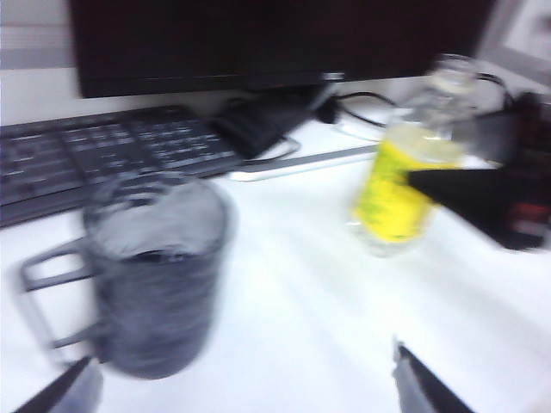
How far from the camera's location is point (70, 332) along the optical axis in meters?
0.246

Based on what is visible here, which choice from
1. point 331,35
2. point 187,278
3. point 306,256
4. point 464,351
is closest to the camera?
point 187,278

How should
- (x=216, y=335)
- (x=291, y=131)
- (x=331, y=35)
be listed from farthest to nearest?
1. (x=291, y=131)
2. (x=331, y=35)
3. (x=216, y=335)

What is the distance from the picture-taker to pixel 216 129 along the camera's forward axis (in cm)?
44.3

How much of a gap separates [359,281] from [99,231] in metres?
0.205

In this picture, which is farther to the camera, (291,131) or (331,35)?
(291,131)

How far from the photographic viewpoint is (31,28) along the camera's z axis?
35.7 centimetres

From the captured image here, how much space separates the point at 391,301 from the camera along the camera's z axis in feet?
1.038

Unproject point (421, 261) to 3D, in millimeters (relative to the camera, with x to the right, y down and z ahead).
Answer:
(128, 51, 363)

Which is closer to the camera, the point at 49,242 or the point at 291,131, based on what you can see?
the point at 49,242

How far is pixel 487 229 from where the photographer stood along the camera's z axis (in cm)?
24.6

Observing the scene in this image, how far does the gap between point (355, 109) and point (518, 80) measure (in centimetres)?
35.8

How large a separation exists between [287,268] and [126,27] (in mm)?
233

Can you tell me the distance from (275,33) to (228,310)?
27.0 cm

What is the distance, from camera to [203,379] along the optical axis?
238 millimetres

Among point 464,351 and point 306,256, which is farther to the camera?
point 306,256

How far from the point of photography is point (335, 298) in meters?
0.307

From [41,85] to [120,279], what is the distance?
301 millimetres

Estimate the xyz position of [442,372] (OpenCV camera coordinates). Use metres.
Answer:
(0.111, 0.114, 0.273)

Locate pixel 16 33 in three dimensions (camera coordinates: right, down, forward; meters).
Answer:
(-0.240, -0.157, 0.351)

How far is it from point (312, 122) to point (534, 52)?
18.76 inches

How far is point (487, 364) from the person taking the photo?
0.285 m

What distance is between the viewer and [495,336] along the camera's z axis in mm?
307
